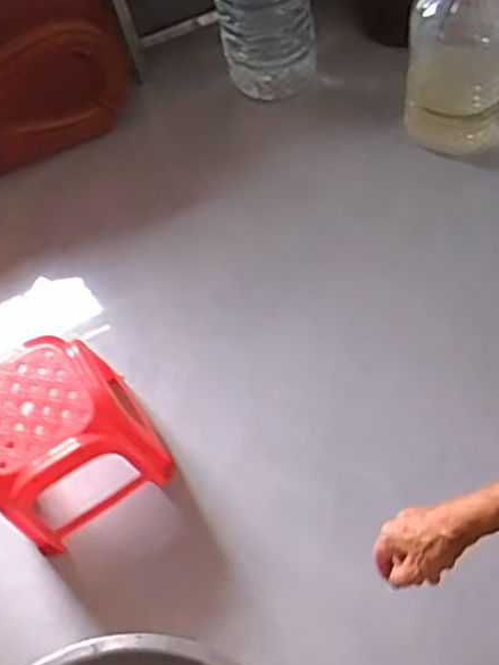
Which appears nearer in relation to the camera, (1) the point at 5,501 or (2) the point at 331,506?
(1) the point at 5,501

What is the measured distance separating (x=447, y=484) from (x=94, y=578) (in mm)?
665

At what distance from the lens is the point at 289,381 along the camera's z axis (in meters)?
1.48

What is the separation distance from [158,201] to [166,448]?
2.649ft

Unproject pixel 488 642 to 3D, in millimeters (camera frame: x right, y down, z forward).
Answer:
(424, 550, 1216)

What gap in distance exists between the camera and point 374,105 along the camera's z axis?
175.3cm

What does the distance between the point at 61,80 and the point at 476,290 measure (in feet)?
3.50

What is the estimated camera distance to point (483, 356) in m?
1.47

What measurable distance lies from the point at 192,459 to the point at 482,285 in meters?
0.73

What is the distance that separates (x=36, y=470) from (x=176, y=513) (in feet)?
0.94

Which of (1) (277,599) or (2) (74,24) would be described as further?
(2) (74,24)

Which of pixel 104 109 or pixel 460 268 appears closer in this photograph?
pixel 460 268

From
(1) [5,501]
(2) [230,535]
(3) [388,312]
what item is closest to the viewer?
(1) [5,501]

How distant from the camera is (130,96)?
178.9 centimetres

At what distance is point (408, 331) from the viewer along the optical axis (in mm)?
1528

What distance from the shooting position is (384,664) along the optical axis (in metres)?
1.23

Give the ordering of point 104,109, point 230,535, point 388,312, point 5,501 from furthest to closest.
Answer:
point 104,109 → point 388,312 → point 230,535 → point 5,501

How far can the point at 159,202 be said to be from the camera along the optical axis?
194.5 cm

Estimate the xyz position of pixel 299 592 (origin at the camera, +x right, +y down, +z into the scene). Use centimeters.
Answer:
(9.2, 47.1, 127.1)

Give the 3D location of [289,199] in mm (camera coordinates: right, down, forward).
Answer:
(97, -315, 1672)

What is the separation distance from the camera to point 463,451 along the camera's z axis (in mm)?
1359

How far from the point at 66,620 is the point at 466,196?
123.0 centimetres

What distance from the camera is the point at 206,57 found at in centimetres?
177.1
